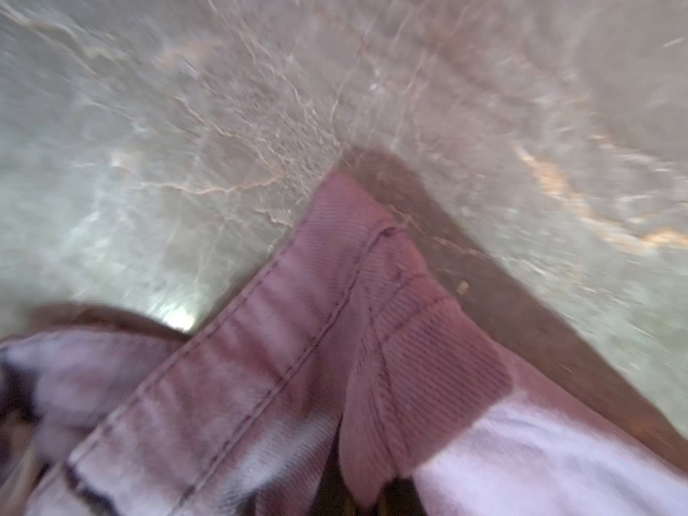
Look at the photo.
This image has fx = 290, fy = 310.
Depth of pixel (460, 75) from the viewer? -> 0.123 m
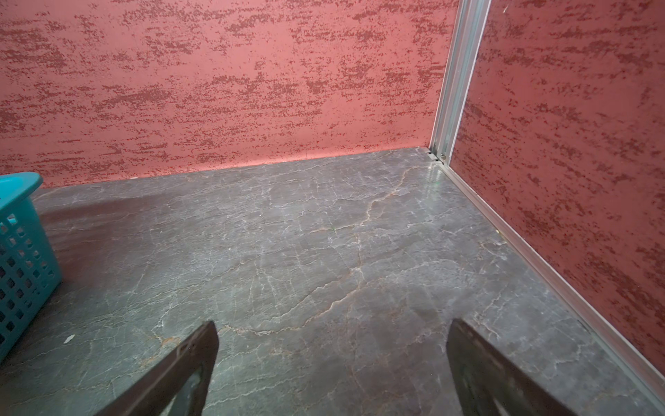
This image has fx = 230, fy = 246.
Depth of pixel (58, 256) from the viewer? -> 0.299 m
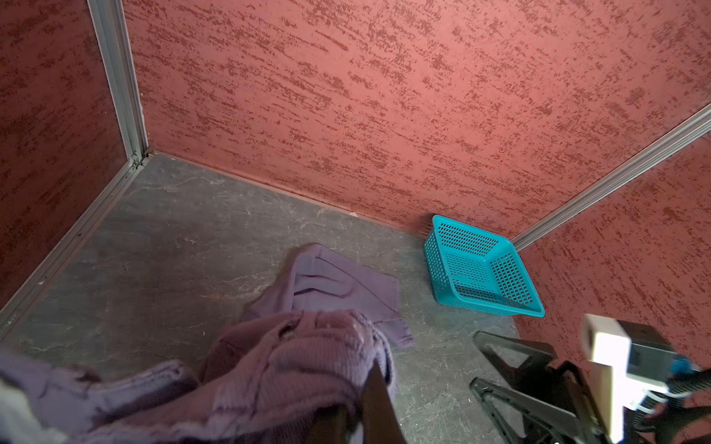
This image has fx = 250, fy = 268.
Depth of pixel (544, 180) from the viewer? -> 0.715 m
